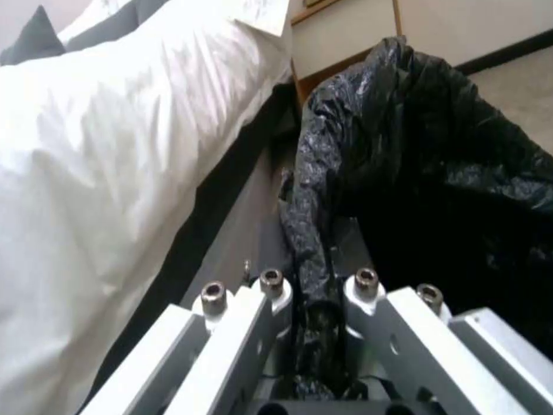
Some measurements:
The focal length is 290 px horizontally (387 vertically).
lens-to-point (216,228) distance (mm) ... 685
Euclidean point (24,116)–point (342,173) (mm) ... 365
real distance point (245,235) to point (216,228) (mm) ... 105
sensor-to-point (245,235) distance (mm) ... 770
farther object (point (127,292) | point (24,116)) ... point (127,292)
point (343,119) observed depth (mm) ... 136
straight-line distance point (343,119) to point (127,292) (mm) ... 381
